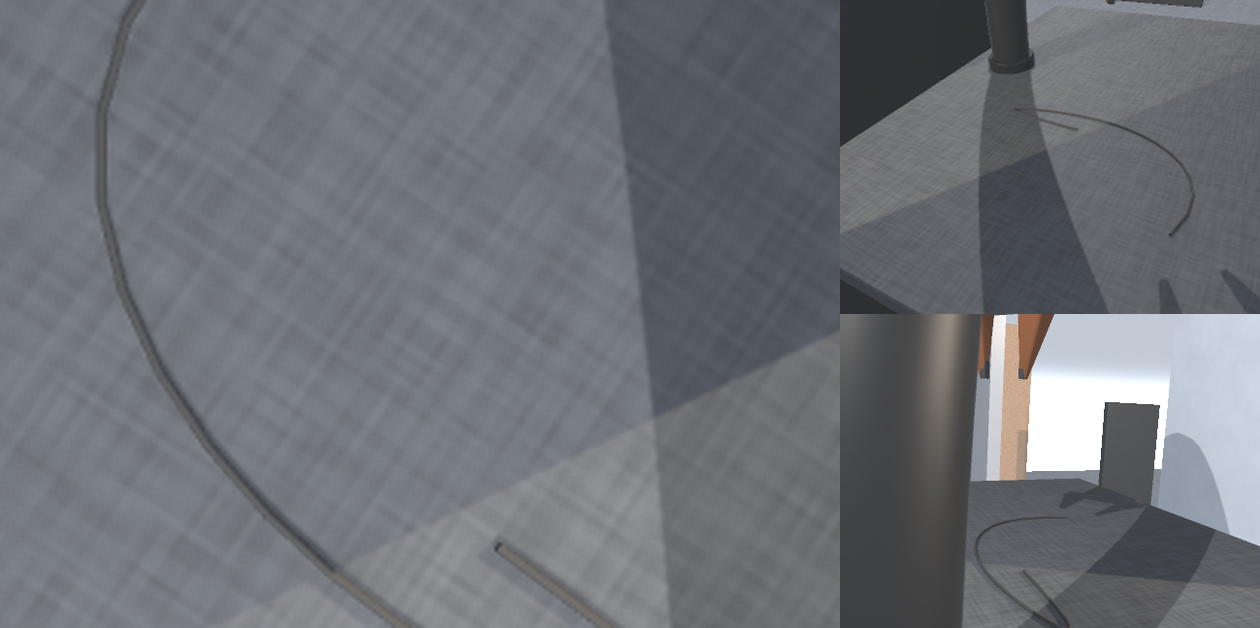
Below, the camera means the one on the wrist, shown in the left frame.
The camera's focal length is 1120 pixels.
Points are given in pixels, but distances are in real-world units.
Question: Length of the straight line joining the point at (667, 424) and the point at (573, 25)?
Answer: Roughly 12.3 centimetres

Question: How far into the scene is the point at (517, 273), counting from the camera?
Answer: Roughly 33.9 centimetres

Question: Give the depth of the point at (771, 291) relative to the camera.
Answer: Roughly 35.1 centimetres

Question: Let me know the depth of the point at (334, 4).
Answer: Roughly 32.6 centimetres

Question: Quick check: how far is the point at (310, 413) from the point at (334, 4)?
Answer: Roughly 12.2 centimetres

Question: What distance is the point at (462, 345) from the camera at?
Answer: Roughly 33.8 centimetres

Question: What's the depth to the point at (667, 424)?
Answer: Roughly 34.9 centimetres

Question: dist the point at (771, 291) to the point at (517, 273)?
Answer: Roughly 7.7 centimetres

